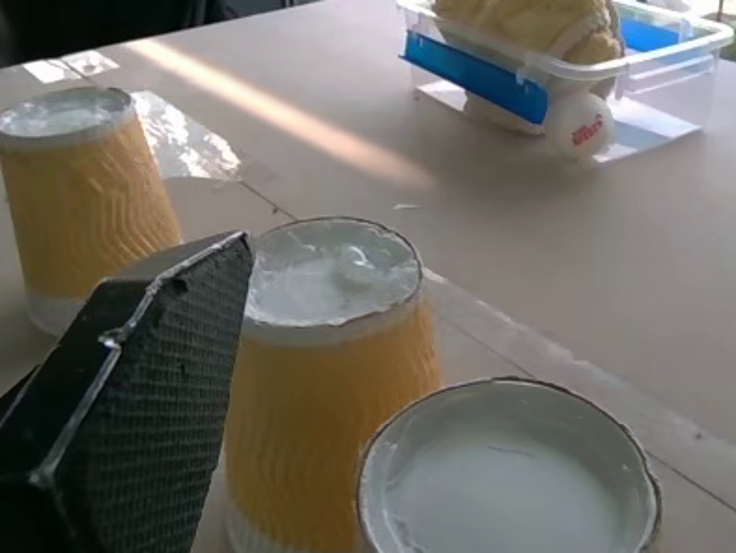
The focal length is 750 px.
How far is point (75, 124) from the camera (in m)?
0.290
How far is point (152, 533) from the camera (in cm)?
6.9
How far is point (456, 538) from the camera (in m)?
0.127
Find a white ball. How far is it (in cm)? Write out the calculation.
Position in the image: (580, 124)
Edge pixels: (548, 135), (612, 114)
Size in pixels = sqrt((612 - 548)**2 + (135 - 114)**2) = 67 px
True size ~ 3.9 cm
Depth = focal length * true size / size in pixels = 750 * 3.9 / 67 = 43.7 cm
